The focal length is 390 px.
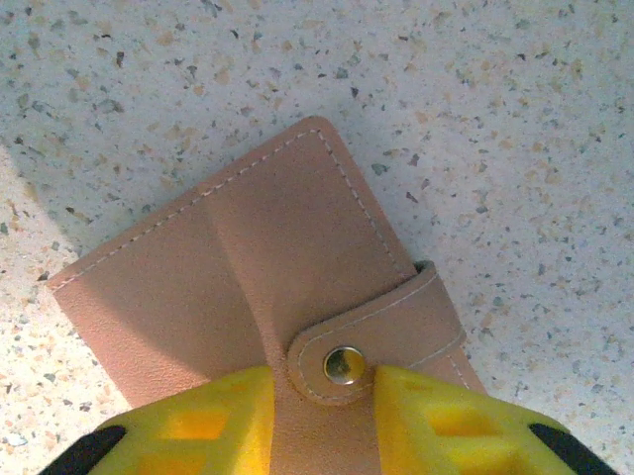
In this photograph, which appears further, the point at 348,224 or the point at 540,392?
the point at 540,392

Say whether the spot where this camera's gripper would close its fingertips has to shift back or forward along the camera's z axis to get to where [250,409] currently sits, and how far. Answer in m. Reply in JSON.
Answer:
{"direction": "back", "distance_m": 0.024}

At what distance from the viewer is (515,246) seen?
0.367 feet

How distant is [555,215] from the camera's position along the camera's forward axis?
0.11m

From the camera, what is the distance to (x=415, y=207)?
0.354 ft

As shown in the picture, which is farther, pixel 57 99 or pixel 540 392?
pixel 540 392

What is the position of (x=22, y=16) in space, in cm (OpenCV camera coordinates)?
(-7.2, -5.4, 9.3)

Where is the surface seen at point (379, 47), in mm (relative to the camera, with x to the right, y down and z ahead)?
(16, -51, 101)

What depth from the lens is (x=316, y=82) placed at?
101 mm

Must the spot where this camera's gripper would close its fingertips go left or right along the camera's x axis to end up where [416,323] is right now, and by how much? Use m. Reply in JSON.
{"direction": "right", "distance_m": 0.022}

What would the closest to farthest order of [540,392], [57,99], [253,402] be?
[253,402] < [57,99] < [540,392]

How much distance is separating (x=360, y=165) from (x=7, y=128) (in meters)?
0.09

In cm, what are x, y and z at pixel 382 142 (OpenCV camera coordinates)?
(1.7, -2.7, 10.5)

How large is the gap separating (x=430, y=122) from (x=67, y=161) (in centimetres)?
9.5

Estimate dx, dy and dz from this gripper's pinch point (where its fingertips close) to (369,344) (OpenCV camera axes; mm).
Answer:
(10, -10, -2)

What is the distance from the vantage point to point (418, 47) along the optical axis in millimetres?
102

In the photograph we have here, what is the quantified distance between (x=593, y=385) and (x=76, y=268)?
150 millimetres

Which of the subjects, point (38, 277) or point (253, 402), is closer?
point (253, 402)

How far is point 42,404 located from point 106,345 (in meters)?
0.04

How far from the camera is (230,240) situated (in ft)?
0.28

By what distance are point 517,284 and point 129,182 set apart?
11.2 centimetres

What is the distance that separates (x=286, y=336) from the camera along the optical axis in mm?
92

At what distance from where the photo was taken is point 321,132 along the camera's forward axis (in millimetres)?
86

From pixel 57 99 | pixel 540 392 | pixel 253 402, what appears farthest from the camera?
pixel 540 392

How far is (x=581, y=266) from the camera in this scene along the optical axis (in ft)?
0.38

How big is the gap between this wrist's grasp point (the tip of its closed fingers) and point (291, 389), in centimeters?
0.8

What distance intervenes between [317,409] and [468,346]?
0.163 feet
